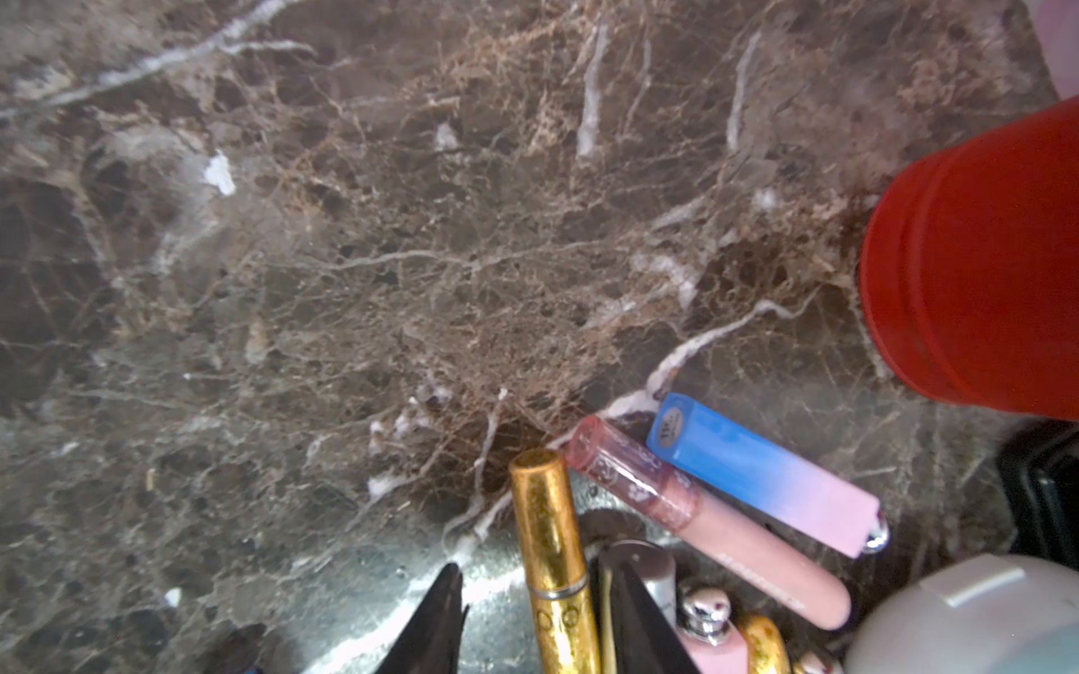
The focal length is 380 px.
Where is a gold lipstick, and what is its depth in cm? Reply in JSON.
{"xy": [548, 534], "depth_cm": 11.2}
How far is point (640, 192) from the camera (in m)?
0.130
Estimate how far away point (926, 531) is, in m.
0.145
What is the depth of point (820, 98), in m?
0.138
